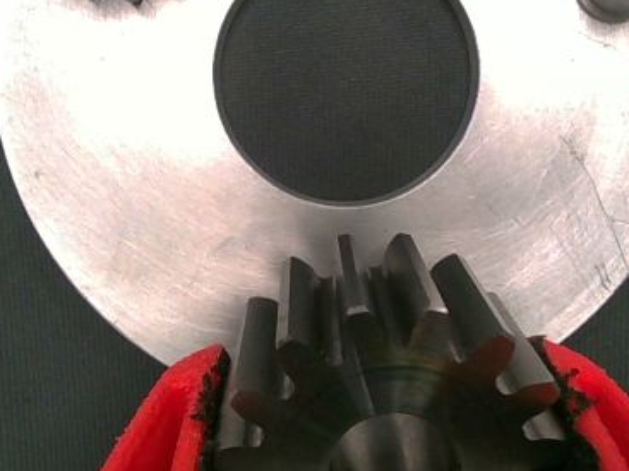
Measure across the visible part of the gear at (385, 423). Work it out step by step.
True size ≈ 3.9 cm
Edges: (228, 382), (548, 466)
Size in pixels = √((548 − 228)² + (466 − 382)²) = 331 px
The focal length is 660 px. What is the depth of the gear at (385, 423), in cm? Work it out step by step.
Depth = focal length × true size / size in pixels = 660 × 3.9 / 331 = 7.8 cm
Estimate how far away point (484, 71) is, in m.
0.128
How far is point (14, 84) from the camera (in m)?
0.129
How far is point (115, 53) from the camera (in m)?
0.128
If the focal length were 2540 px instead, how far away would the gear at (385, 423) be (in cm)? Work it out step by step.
Depth = focal length × true size / size in pixels = 2540 × 3.9 / 331 = 29.9 cm
